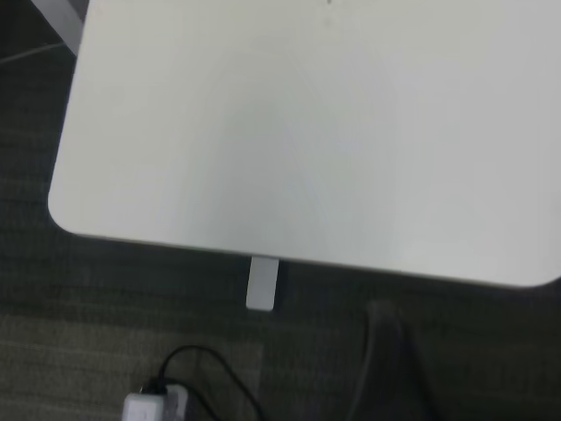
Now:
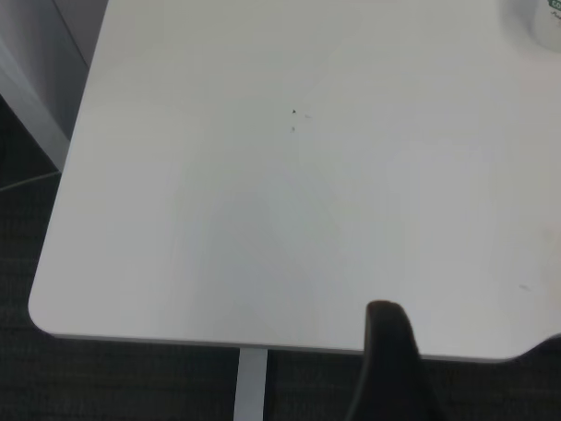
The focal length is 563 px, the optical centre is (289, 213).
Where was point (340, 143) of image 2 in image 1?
[378, 42]
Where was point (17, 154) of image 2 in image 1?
[29, 22]
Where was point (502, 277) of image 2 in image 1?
[540, 202]
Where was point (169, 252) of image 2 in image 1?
[189, 156]
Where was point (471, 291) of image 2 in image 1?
[506, 215]
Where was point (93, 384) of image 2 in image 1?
[112, 261]
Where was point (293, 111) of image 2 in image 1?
[329, 1]
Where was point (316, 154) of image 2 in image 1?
[350, 54]
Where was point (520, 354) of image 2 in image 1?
[552, 279]
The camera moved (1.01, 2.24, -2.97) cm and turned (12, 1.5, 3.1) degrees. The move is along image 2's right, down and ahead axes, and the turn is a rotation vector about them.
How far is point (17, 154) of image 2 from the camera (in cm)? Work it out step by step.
Same point in image 1: (29, 22)
Lens distortion: small
With the camera's turn undone = (29, 22) rotated by (-12, -1.5, -3.1) degrees = (16, 159)
Parallax in y = 159 - 154 = 5 px, too small to triangulate
Depth ≈ 171.7 cm
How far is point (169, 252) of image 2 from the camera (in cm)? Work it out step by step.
Same point in image 1: (189, 156)
Lens distortion: small
With the camera's turn undone = (189, 156) rotated by (-12, -1.5, -3.1) degrees = (174, 280)
Parallax in y = 280 - 252 = 28 px
Pixels from centre = 280 - 213 = 67 px
Depth = (focal length × move down - pixels from centre × move ahead) / parallax = (563 × 2.24 - 67 × (-2.97)) / 28 = (1261.12 - (-198.99)) / 28 = 1460.11 / 28 = 52.1 cm
